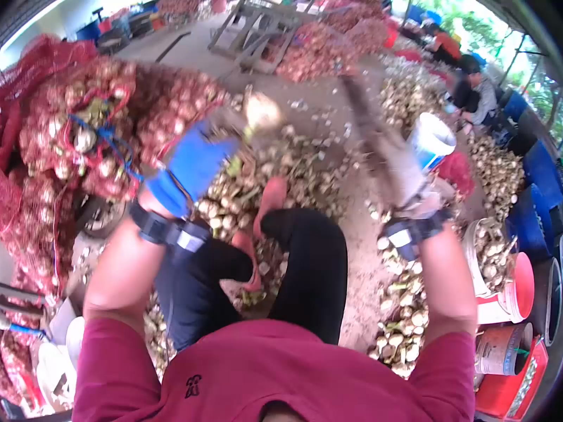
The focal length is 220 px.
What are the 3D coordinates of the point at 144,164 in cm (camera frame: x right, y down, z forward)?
(-41.2, -14.6, 55.2)

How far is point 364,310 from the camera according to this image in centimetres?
72.7

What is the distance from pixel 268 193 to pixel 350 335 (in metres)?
0.61

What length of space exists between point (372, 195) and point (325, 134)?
40.4 cm

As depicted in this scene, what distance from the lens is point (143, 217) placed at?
21.4 centimetres

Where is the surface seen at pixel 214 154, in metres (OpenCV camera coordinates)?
(-0.073, -0.063, 0.226)

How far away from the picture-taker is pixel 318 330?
439 mm

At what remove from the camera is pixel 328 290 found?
446 millimetres

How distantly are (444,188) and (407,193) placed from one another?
56.2 centimetres

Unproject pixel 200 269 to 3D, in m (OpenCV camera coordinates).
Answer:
(-0.180, 0.130, 0.446)

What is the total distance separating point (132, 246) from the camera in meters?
0.20

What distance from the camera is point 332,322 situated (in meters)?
0.43

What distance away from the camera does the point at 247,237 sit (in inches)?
31.69

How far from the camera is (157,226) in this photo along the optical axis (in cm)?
22.0

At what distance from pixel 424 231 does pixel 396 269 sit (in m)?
0.61

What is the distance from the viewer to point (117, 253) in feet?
0.64
